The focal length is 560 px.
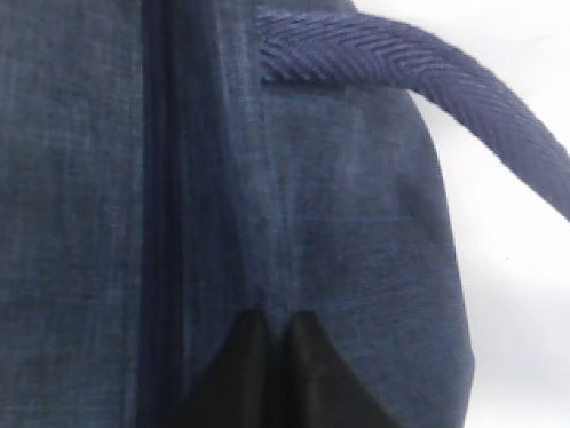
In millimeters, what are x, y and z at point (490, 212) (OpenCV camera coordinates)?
(74, -1, 208)

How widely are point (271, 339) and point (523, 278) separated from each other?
0.134m

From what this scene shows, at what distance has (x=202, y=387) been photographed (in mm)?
87

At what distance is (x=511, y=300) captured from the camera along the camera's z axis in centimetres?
20.7

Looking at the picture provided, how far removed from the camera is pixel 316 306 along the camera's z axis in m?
0.135

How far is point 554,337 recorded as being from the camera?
20.5cm

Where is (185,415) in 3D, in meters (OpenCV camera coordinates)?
(-0.014, 0.028, 0.079)

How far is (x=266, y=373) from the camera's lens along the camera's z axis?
0.321ft

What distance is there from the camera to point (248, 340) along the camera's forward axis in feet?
0.331

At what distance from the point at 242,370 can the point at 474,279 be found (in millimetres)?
139

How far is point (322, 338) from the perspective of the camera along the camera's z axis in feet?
0.338

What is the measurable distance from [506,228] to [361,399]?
0.143 m

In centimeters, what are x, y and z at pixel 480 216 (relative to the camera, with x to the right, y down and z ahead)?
(7.1, 0.1, 20.8)

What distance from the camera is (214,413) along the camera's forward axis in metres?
0.080

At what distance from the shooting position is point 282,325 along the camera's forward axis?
110 mm
